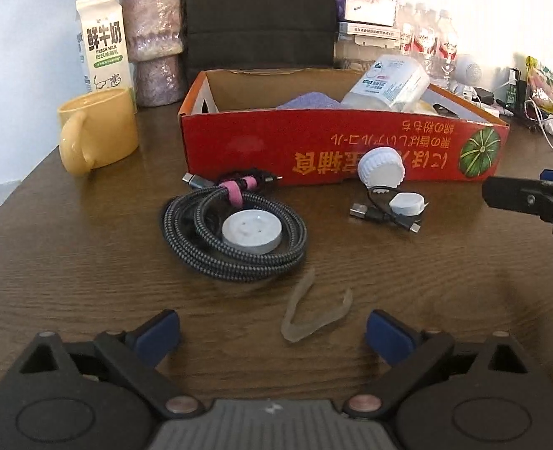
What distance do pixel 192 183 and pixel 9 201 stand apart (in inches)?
10.13

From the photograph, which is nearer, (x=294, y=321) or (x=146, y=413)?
(x=146, y=413)

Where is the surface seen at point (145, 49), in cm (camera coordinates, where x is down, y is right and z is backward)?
(-30.4, -22.4, -44.1)

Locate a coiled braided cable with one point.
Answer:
[215,241]

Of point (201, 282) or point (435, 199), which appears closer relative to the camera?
point (201, 282)

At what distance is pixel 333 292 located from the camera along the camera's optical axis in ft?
0.59

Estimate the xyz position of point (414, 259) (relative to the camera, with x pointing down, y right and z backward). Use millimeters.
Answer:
(23, 95, -200)

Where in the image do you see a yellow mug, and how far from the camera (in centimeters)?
(100, 129), 29.4 centimeters

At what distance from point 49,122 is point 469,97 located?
3.391 feet

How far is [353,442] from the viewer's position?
0.04 m

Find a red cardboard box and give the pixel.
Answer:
(319, 142)

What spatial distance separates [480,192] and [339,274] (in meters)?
0.21

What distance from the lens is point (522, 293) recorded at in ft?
0.55

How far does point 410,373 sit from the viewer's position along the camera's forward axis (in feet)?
0.22

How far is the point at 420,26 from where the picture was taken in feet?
1.74

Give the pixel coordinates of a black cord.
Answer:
(374,214)

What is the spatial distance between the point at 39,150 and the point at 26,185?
46.5cm

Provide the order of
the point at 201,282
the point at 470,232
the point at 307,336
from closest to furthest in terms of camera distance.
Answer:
the point at 307,336 < the point at 201,282 < the point at 470,232

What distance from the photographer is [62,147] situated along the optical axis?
25.0 cm

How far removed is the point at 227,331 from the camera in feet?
0.51

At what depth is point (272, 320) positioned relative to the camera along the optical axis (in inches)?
6.39

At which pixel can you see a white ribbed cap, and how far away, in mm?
[381,167], 246 mm
